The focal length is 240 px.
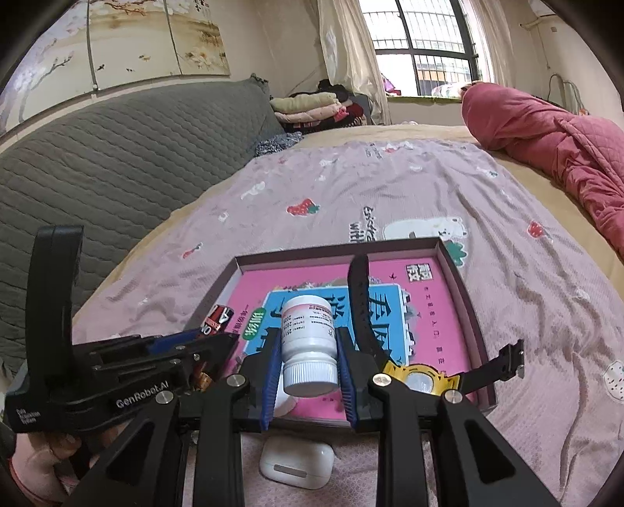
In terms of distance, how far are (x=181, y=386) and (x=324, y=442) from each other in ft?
0.401

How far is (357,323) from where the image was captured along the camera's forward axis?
0.135 metres

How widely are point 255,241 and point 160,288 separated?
0.204 metres

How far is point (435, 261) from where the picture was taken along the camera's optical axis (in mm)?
284

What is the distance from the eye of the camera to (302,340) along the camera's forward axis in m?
0.101

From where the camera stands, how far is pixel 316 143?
3.886 feet

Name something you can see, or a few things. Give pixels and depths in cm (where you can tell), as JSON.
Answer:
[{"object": "barred window", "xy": [425, 46]}, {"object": "grey quilted headboard", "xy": [117, 156]}, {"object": "white plastic pill bottle", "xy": [309, 343], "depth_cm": 10.0}, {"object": "white earbud case", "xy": [297, 464], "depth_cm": 14.2}]

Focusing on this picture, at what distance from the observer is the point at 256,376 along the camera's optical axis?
3.21 inches

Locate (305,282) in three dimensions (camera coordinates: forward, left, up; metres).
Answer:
(0.317, 0.006, -0.013)

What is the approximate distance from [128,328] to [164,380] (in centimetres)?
31.3

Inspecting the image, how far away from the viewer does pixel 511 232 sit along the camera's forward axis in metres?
0.286

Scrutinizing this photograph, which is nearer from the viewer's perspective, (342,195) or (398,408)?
(398,408)

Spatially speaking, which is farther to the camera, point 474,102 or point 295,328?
point 474,102

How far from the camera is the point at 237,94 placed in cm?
114.1

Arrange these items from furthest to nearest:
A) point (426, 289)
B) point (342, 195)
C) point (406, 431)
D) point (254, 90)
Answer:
point (254, 90) → point (342, 195) → point (426, 289) → point (406, 431)

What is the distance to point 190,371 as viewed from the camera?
0.430ft

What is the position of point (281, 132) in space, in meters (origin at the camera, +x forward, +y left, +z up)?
(1.590, 0.214, 1.073)

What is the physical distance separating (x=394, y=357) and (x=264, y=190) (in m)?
0.585
